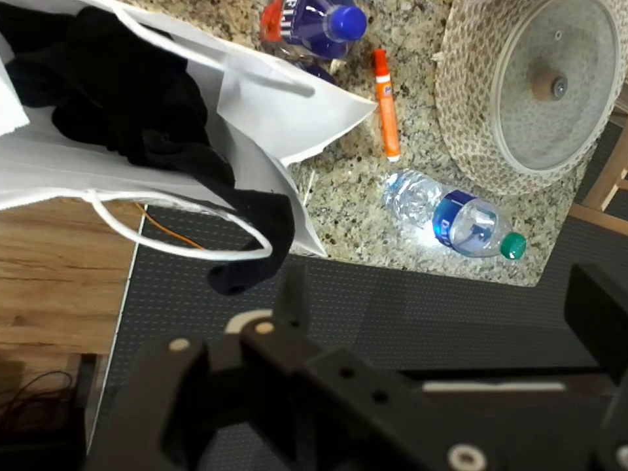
**How far is the surface at 522,447 away from the green-capped bottle seen at 466,225? (Unit: mm) No need to be exact. Return JSON.**
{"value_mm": 428}

**Kindly provide the distance between the surface at 333,229 and the surface at 52,237. (Unit: mm) No need to be exact. Return JSON.**
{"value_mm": 1094}

**How much distance separates the camera from the green-capped bottle seen at 466,225? (Unit: mm) No need to be exact. Return JSON.**
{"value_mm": 486}

**Roughly how far is the surface at 250,181 from the surface at 543,265 in the actual scene? (Unit: mm) No need to be exact. Return JSON.**
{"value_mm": 618}

**Depth of the surface at 250,181 minus depth of the surface at 522,447? (Unit: mm) No need to be exact. Return JSON.**
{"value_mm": 316}

**Report the depth value at the surface at 376,424. (Unit: mm) No need to be exact. Return JSON.**
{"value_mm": 77}

**the depth at the surface at 52,237? (Unit: mm) No need to be exact. Return JSON.**
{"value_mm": 1395}

**does the surface at 543,265 exceed 1200 millimeters in distance from the camera
Return JSON.**
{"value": false}

